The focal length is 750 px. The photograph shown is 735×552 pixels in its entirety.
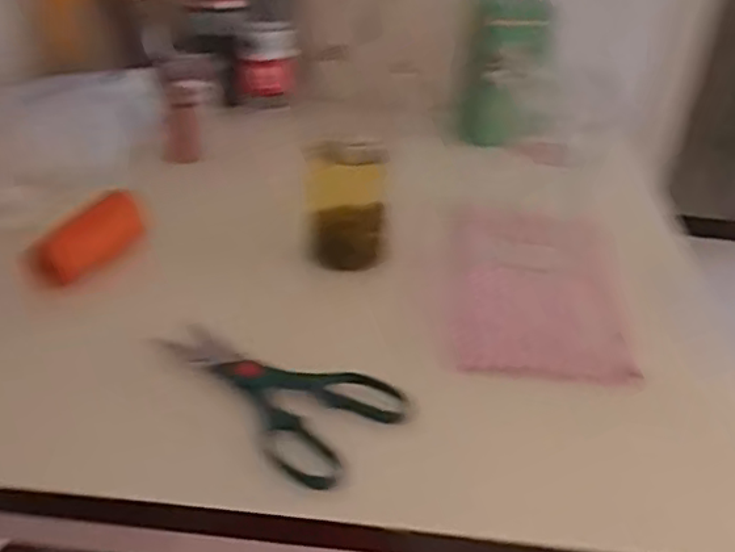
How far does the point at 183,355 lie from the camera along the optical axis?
1.795ft

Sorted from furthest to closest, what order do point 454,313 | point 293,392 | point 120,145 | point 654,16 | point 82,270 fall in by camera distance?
point 654,16 > point 120,145 > point 454,313 > point 82,270 > point 293,392

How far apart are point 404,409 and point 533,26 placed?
0.519 meters

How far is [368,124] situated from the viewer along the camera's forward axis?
101.7 cm

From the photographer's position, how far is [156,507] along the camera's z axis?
45.1cm

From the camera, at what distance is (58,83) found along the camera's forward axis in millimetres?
778

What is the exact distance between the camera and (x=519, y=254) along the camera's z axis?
2.270ft

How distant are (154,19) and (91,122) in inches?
5.66

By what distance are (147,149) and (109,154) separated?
0.125 feet

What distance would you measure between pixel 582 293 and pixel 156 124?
1.581ft

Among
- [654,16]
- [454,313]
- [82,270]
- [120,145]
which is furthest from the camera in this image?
[654,16]

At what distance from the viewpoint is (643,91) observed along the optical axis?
45.65 inches

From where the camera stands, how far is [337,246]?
0.683 metres

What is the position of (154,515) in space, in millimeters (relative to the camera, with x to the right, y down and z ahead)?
(-128, 144, 454)

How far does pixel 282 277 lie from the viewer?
2.165ft

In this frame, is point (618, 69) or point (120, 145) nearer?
point (120, 145)

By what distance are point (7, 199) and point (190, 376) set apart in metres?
0.265

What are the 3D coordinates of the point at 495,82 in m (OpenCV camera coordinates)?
(0.154, -0.233, 0.889)

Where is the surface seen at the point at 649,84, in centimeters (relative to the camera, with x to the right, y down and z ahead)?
(44.5, -30.2, 116.2)

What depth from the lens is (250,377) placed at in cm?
53.1

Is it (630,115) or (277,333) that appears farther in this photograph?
(630,115)

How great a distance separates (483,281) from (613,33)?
68.0cm

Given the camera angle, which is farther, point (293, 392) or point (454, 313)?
point (454, 313)
